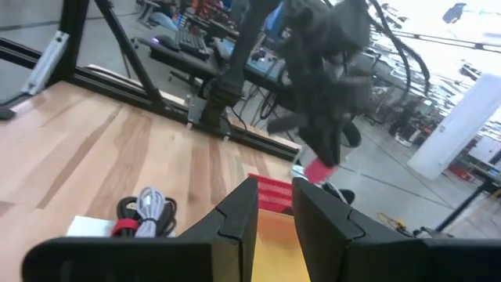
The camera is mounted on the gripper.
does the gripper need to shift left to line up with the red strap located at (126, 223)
Yes.
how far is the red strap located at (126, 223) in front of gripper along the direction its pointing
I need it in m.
0.130 m.
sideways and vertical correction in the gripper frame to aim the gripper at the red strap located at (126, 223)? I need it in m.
0.147 m left, 0.122 m down.
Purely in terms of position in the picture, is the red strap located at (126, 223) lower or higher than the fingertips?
Lower.
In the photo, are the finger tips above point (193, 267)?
Yes.
